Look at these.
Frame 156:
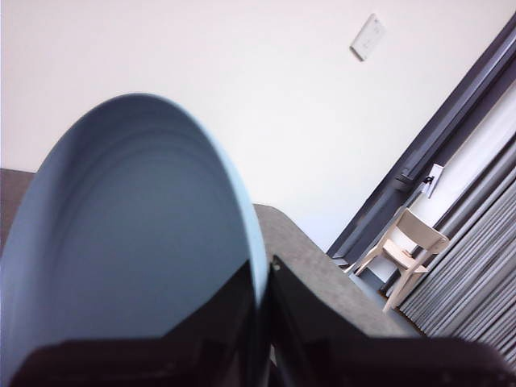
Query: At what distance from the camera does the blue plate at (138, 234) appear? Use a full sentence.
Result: The distance between the camera and the blue plate at (138, 234) comes out to 0.194 m.
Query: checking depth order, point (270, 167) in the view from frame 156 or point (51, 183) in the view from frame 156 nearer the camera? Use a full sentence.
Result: Point (270, 167) in the view from frame 156 and point (51, 183) in the view from frame 156 differ in depth, and the closer of them is point (51, 183) in the view from frame 156.
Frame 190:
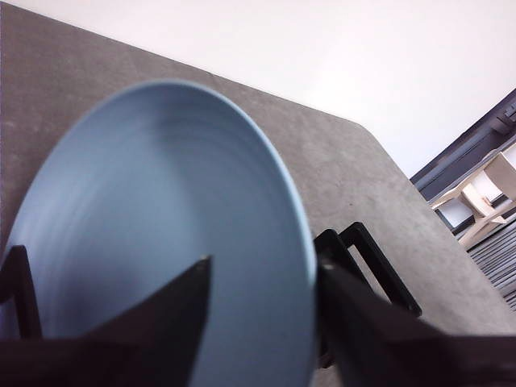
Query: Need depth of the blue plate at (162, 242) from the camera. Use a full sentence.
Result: The camera sees the blue plate at (162, 242) at a depth of 0.201 m.
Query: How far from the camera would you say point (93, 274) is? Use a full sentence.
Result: Point (93, 274) sits 0.217 m from the camera.
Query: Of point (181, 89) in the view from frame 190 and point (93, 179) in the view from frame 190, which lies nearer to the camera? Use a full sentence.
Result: Between point (181, 89) in the view from frame 190 and point (93, 179) in the view from frame 190, the lens is nearest to point (181, 89) in the view from frame 190.
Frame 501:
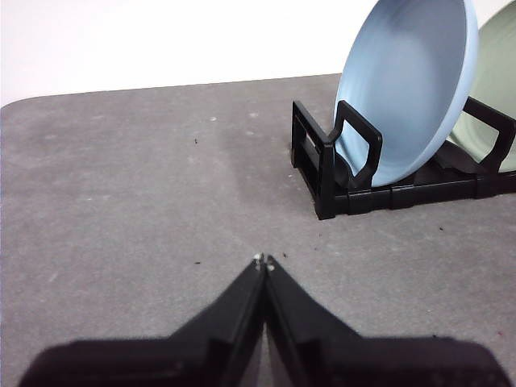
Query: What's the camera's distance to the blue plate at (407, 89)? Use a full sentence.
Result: The z-distance from the camera to the blue plate at (407, 89) is 0.360 m.
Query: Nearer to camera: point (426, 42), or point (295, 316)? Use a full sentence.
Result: Point (426, 42) and point (295, 316) differ in depth, and the closer of them is point (295, 316).
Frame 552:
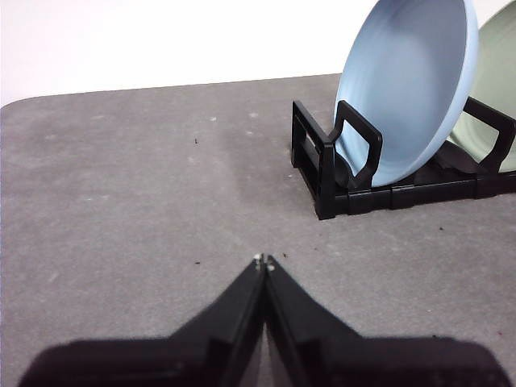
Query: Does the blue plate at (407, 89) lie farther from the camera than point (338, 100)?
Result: no
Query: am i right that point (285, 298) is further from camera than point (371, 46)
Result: no
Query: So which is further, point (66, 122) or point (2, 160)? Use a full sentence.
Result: As for point (66, 122) and point (2, 160), the farther away is point (66, 122).
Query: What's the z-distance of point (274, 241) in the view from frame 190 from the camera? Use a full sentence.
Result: From the look of it, point (274, 241) in the view from frame 190 is 0.151 m from the camera.
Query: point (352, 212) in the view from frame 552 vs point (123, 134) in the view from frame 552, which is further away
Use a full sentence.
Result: Given point (352, 212) in the view from frame 552 and point (123, 134) in the view from frame 552, the farther one from the lens is point (123, 134) in the view from frame 552.
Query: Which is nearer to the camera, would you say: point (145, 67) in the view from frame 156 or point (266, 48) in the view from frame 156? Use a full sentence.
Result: Between point (266, 48) in the view from frame 156 and point (145, 67) in the view from frame 156, the nearer to the camera turns out to be point (145, 67) in the view from frame 156.
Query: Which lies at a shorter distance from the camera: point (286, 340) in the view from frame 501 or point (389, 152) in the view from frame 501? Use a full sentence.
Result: Depth-wise, of point (286, 340) in the view from frame 501 and point (389, 152) in the view from frame 501, the nearer is point (286, 340) in the view from frame 501.
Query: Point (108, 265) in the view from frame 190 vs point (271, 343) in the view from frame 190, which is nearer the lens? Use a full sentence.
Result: Between point (271, 343) in the view from frame 190 and point (108, 265) in the view from frame 190, the nearer to the camera turns out to be point (271, 343) in the view from frame 190.
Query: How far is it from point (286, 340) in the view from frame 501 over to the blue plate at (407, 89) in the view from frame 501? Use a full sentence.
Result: Taking depth into account, point (286, 340) in the view from frame 501 and the blue plate at (407, 89) in the view from frame 501 are 0.336 m apart.
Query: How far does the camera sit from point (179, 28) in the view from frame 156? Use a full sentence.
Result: Point (179, 28) in the view from frame 156 is at a depth of 0.588 m.
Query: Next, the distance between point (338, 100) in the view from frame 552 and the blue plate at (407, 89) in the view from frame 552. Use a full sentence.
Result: The 3D distance between point (338, 100) in the view from frame 552 and the blue plate at (407, 89) in the view from frame 552 comes to 0.085 m.
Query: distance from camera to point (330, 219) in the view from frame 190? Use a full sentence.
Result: Along the camera's viewing axis, point (330, 219) in the view from frame 190 is 0.562 m out.
